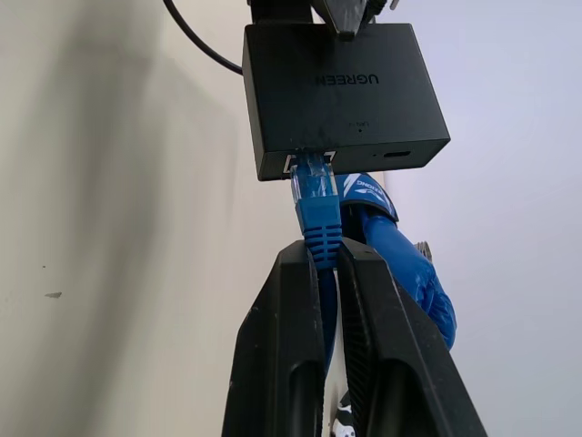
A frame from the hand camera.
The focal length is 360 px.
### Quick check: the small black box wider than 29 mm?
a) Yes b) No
a) Yes

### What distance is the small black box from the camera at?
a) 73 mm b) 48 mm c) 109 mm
c) 109 mm

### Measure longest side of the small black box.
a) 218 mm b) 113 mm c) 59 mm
c) 59 mm

